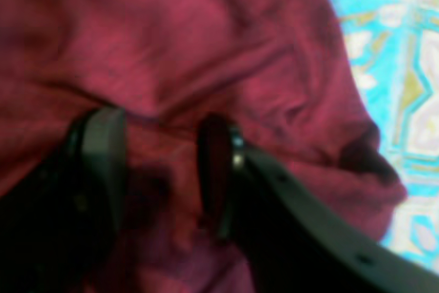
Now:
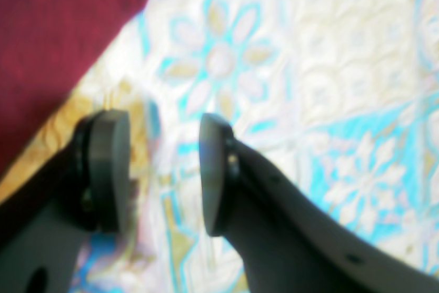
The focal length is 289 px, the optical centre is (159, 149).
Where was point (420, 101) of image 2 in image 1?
out of view
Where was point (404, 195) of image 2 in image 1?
out of view
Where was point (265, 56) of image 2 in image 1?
out of view
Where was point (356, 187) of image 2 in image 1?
out of view
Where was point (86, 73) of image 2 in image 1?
out of view
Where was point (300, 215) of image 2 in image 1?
on the gripper
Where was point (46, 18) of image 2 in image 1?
out of view
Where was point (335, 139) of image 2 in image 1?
out of view
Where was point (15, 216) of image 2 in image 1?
on the gripper
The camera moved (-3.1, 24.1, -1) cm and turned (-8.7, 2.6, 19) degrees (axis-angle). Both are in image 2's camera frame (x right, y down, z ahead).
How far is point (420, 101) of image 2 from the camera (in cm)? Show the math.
Match in image 1: out of view, so can't triangulate
Depth ≈ 18.8 cm
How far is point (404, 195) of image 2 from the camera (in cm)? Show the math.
Match in image 1: out of view, so can't triangulate
Depth ≈ 19.2 cm
